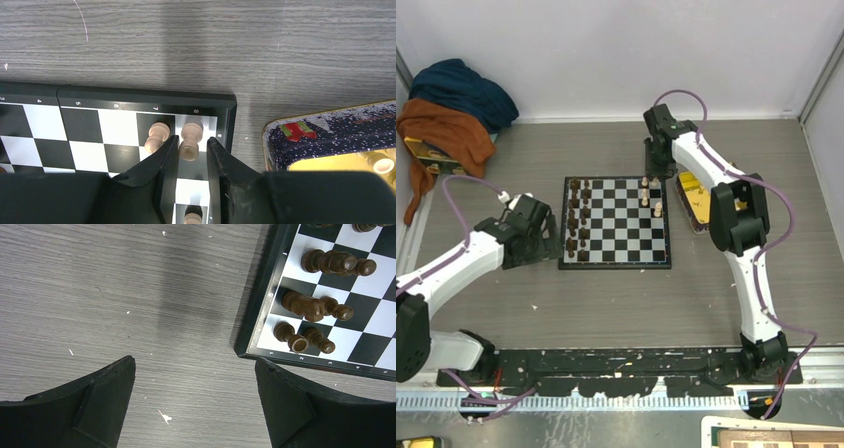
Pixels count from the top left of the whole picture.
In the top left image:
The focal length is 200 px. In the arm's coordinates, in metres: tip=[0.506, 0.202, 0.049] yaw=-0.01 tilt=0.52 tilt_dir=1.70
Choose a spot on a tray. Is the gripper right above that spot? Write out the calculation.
Tray: pixel (326, 135)
Going straight down, the gripper lands at: (191, 139)
Offset right in the image ≈ 0.091 m
Offset up in the image ≈ 0.010 m
Image right, in the arm's axes = (cos(yaw), sin(yaw)) = (cos(-0.01), sin(-0.01)) = (1.000, -0.010)
Image up, in the arm's axes = (-sin(yaw), cos(yaw)) = (0.010, 1.000)
Move = offset right × image right + offset up × image up = 0.091 × (1.000, -0.010) + 0.010 × (0.010, 1.000) = (0.091, 0.009) m
Target = tip + move = (0.506, 0.202) + (0.091, 0.009) = (0.597, 0.211) m
Length of the move = √(0.091² + 0.009²) = 0.091 m
Lined up (within 0.02 m)? 0.091 ≥ 0.02, so no
